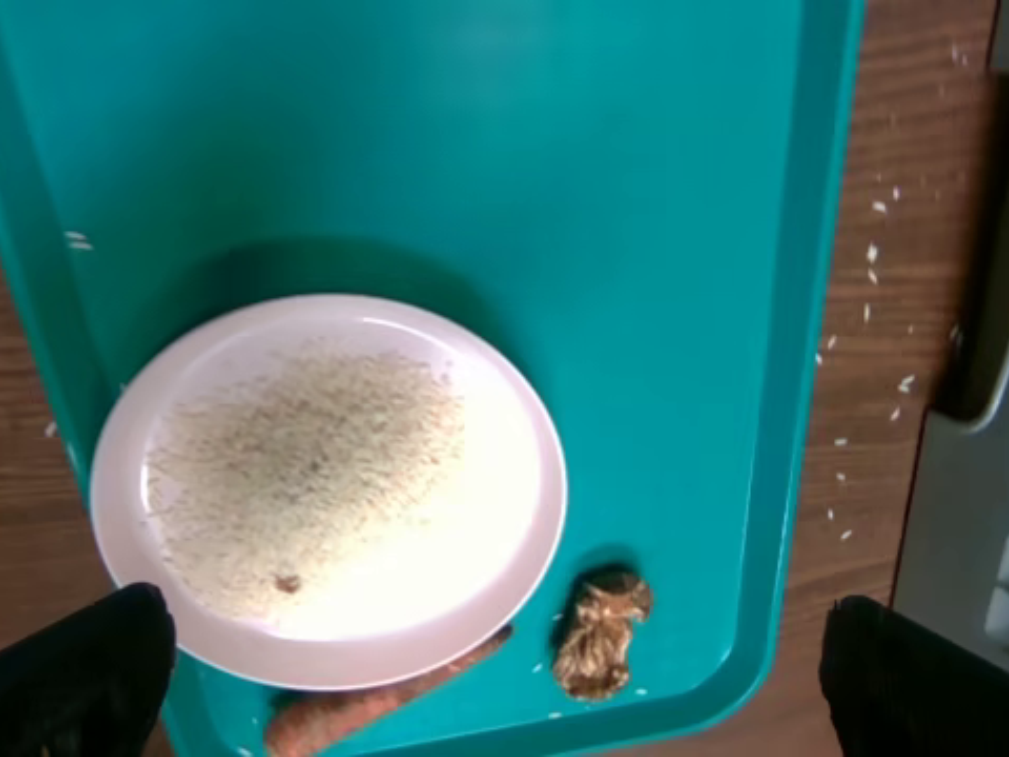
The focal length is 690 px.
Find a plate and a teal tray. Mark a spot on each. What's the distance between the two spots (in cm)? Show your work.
Plate: at (452, 591), depth ≈ 32.0 cm
Teal tray: at (543, 167), depth ≈ 25.6 cm
Difference across the image ≈ 18.3 cm
Depth difference = 32.0 − 25.6 = 6.4 cm
Distance = √(difference across the image² + depth difference²) = √(18.3² + 6.4²) = 19.4 cm
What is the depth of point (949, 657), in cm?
7.3
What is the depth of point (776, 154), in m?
0.269
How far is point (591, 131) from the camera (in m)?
0.254
